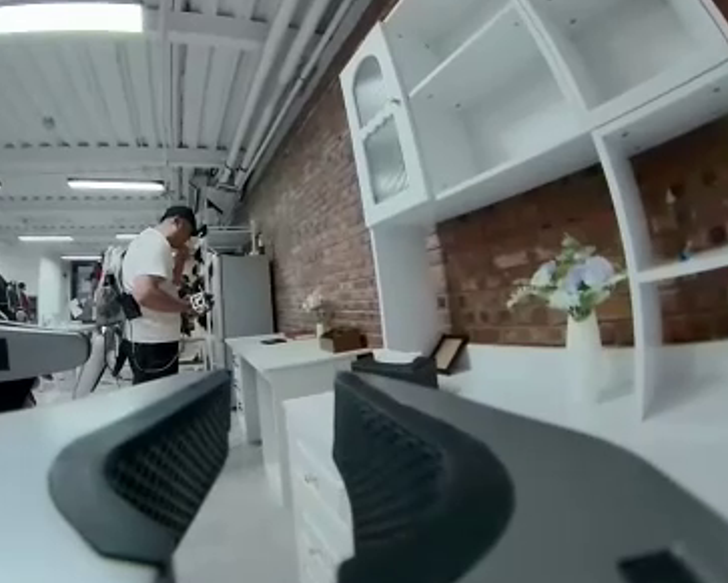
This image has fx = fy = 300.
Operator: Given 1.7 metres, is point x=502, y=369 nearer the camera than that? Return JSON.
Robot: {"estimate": true}
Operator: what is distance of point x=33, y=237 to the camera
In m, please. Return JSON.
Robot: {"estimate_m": 2.68}
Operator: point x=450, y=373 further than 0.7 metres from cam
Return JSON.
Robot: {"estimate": true}
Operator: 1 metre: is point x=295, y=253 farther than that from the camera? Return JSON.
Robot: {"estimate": true}
